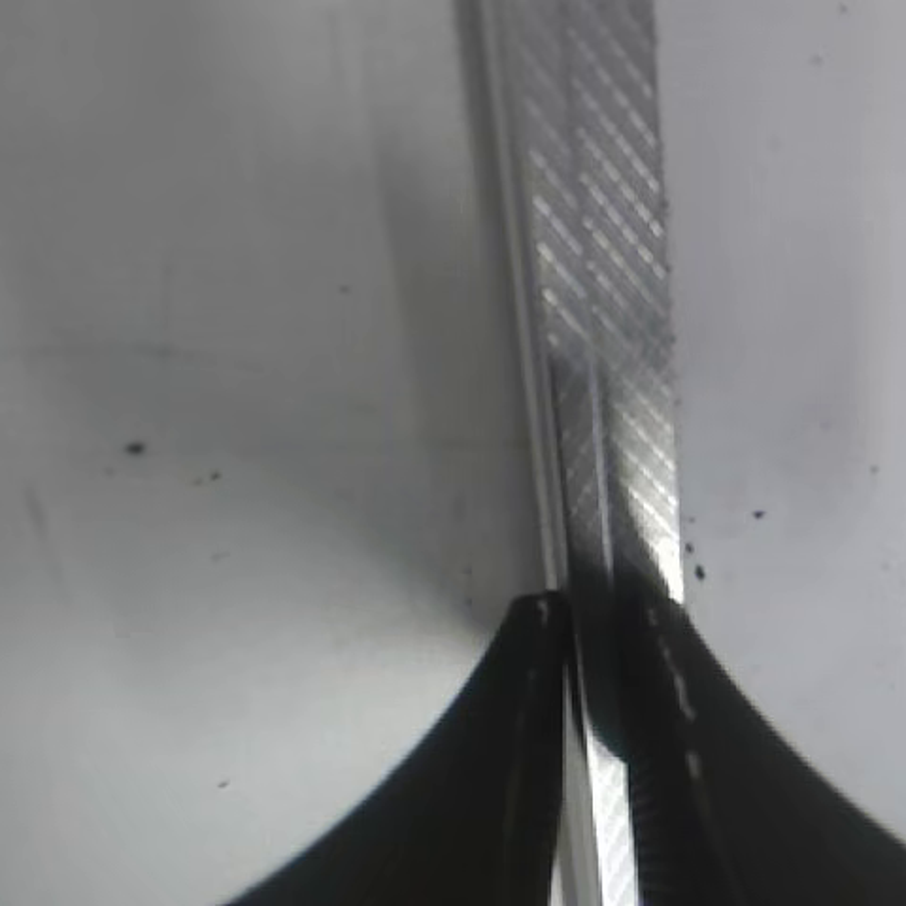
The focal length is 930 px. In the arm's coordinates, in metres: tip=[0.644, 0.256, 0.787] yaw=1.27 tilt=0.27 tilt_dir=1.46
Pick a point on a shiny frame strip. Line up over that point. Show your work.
Shiny frame strip: pixel (601, 282)
Where the gripper would land: (583, 696)
Offset right in the image ≈ -0.001 m
Offset up in the image ≈ 0.054 m
Image right, in the arm's axes = (cos(yaw), sin(yaw)) = (cos(1.27), sin(1.27)) = (0.296, 0.955)
Image up, in the arm's axes = (-sin(yaw), cos(yaw)) = (-0.955, 0.296)
Move = offset right * image right + offset up * image up = -0.001 * (0.296, 0.955) + 0.054 * (-0.955, 0.296) = (-0.052, 0.015) m
New position = tip + move = (0.644, 0.256) + (-0.052, 0.015) = (0.592, 0.271) m
Distance to move = sqrt((-0.052)^2 + 0.015^2) = 0.054 m
Lined up before the move (within 0.02 m)? 0.054 >= 0.02, so no
